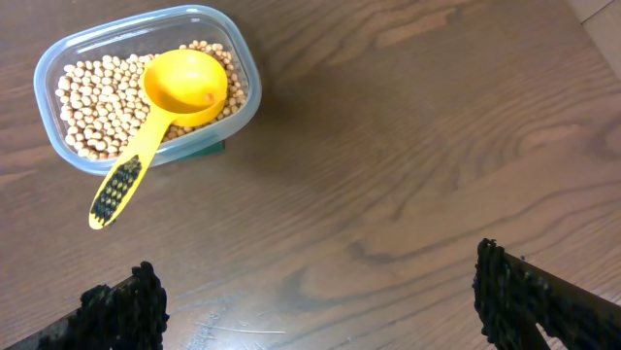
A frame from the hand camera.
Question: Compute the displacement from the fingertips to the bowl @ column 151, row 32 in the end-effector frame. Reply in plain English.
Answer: To get to the bowl @ column 151, row 32: 131mm left, 70mm up and 213mm forward.

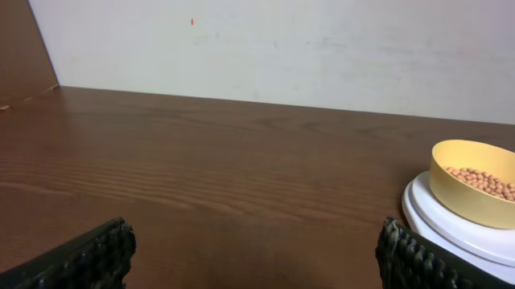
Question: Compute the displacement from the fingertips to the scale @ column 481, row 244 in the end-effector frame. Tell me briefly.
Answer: To get to the scale: 216mm right, 126mm down and 113mm forward.

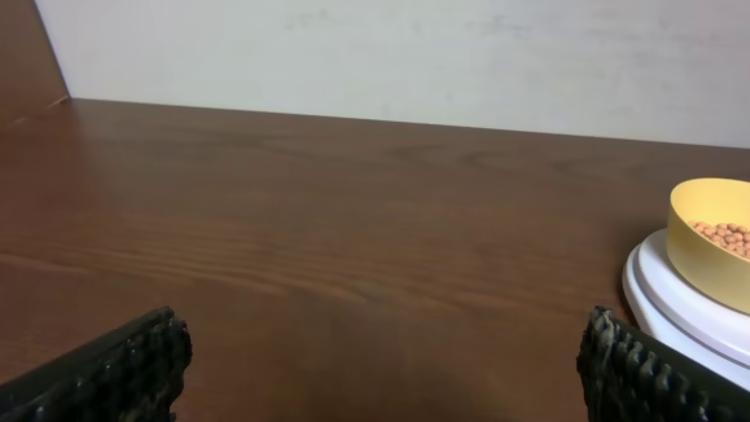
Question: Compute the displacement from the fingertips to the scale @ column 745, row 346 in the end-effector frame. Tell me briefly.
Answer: To get to the scale: 215mm right, 124mm down and 114mm forward.

